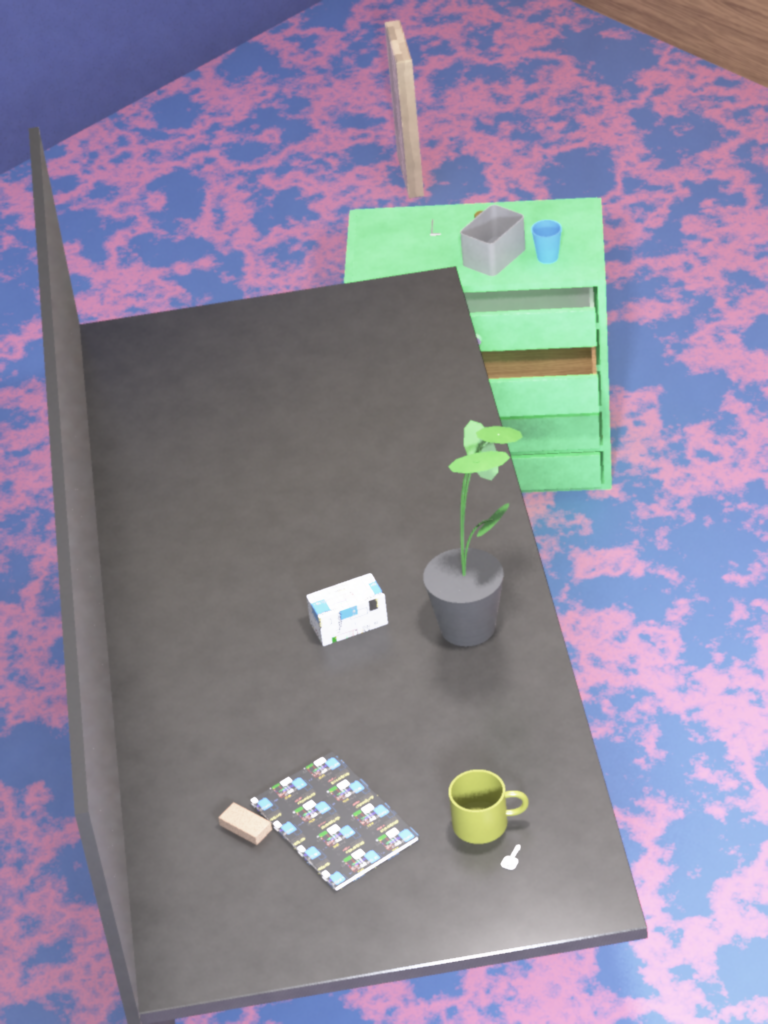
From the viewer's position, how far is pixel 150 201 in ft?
21.949

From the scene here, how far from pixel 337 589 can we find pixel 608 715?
0.972m

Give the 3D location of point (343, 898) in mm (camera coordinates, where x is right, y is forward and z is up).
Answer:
(-65, 3937, -618)

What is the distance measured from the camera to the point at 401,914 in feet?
12.805

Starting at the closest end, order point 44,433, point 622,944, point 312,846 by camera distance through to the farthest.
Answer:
1. point 312,846
2. point 622,944
3. point 44,433

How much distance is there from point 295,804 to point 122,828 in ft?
0.947

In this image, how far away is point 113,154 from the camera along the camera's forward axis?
6881 mm

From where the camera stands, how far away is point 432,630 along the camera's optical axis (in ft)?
14.360

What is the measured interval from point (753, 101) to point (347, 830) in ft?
11.188

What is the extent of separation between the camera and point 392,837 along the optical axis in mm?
4010

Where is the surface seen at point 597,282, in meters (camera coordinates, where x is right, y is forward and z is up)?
(0.456, 5.263, 0.491)

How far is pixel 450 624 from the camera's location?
4.301m

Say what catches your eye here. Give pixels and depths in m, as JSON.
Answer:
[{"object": "mug", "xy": [481, 806], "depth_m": 4.053}, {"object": "book", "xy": [335, 821], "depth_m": 4.046}]

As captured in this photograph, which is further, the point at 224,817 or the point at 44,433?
the point at 44,433

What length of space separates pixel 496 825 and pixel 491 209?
180.0 cm

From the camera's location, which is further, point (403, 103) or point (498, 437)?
point (403, 103)

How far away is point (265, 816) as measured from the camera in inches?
160.54

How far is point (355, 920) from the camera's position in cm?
390.2
